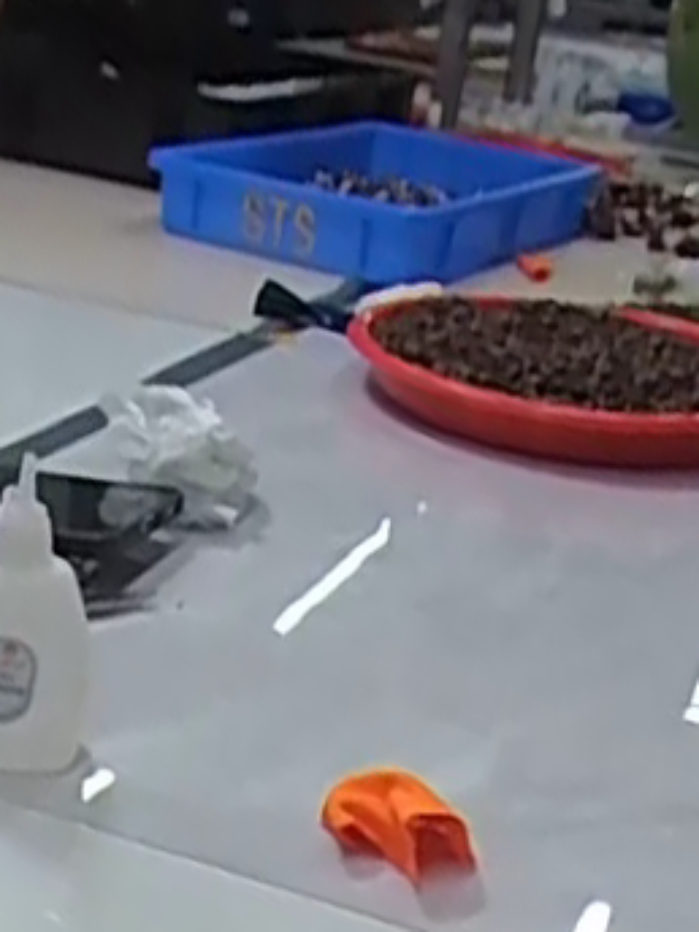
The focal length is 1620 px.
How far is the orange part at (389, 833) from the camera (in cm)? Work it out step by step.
Opposite edges: (326, 793), (477, 866)
Physical size ~ 4.9 cm
Size in pixels = sqrt((477 - 326)**2 + (866 - 793)**2) = 168 px
Distance = focal length * physical size / size in pixels = 1620 * 4.9 / 168 = 47.3 cm
